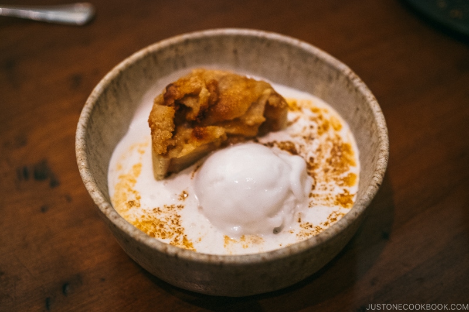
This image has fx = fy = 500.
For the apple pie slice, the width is 41 millimeters.
